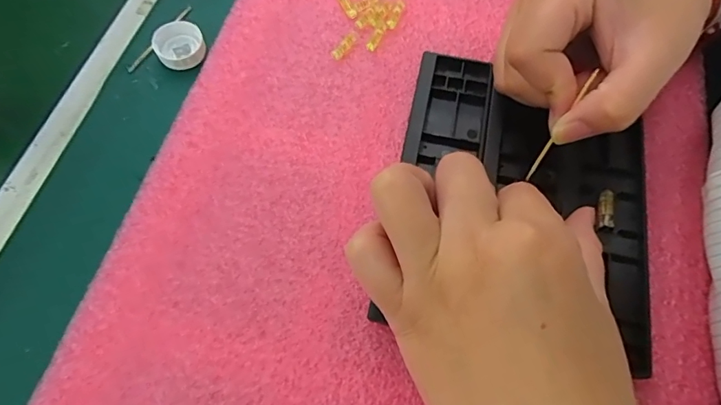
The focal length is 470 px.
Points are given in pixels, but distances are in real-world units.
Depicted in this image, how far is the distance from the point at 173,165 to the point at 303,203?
74 millimetres

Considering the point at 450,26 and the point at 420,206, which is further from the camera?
the point at 450,26

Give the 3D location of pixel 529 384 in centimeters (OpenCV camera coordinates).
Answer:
(5.3, 5.7, 14.6)

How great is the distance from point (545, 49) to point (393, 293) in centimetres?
12.8

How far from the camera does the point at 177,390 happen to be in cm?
21.1

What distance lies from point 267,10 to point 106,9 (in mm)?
245

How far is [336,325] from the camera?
22.2 cm

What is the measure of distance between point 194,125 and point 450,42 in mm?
162

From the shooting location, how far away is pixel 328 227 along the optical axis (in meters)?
0.242

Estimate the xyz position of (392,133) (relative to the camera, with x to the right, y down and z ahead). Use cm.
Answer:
(1.8, -3.9, 26.3)

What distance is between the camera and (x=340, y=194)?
0.813 ft

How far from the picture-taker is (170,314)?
22.5 cm

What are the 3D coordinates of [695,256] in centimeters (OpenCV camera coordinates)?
(16.9, 2.7, 23.0)

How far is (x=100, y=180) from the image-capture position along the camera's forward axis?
282 mm

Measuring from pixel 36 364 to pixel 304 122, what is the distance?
184 mm

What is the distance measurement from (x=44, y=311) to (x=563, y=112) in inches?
11.10

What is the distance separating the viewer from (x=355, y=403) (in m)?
0.208

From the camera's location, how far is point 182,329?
22.2cm

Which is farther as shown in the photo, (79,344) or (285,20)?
(285,20)

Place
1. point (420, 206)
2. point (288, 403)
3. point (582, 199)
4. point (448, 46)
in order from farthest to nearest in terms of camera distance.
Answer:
point (448, 46) → point (582, 199) → point (288, 403) → point (420, 206)

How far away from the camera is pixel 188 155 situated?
0.842ft

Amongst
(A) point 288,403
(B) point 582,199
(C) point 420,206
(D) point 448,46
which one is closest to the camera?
(C) point 420,206

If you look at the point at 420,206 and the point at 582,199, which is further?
the point at 582,199
